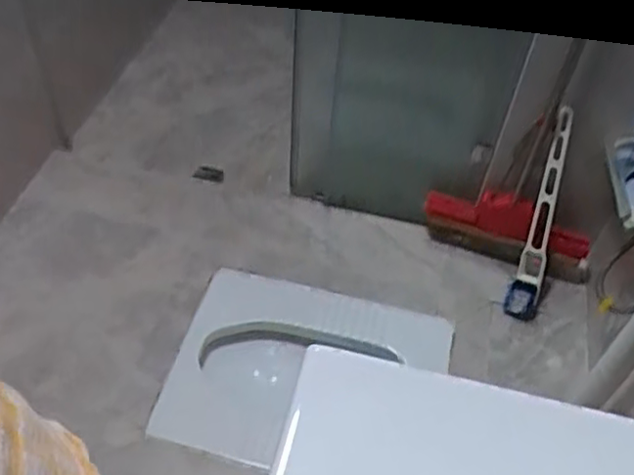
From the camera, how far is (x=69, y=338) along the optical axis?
1440 mm

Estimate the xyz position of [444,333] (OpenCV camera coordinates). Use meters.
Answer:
(0.290, 0.219, 1.514)

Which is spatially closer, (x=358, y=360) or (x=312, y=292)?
(x=358, y=360)

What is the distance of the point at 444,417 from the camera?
472mm

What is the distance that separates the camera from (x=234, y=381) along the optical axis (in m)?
1.429

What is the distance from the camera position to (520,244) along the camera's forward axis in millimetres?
1506

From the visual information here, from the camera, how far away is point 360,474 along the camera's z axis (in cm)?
46.7

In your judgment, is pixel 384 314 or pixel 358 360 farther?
pixel 384 314

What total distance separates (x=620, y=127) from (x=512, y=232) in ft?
1.046

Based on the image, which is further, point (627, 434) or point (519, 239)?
point (519, 239)

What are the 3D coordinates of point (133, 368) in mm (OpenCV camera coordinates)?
(-398, 286, 1417)

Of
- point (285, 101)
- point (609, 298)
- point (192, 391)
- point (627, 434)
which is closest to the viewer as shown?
point (627, 434)

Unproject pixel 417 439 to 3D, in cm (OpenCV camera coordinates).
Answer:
(7.1, 14.3, 47.0)

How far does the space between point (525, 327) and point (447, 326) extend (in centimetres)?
18.2

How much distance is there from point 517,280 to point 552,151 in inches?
12.10

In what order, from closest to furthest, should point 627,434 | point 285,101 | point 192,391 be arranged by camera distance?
point 627,434 → point 192,391 → point 285,101

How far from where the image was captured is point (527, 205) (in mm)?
1465

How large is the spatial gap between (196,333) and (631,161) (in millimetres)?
930

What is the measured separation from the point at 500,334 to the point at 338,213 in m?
0.493

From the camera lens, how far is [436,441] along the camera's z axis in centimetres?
46.7

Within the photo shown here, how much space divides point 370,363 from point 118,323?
105.4cm

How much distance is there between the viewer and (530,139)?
1.377m

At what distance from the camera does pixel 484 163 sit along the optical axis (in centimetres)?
150.3
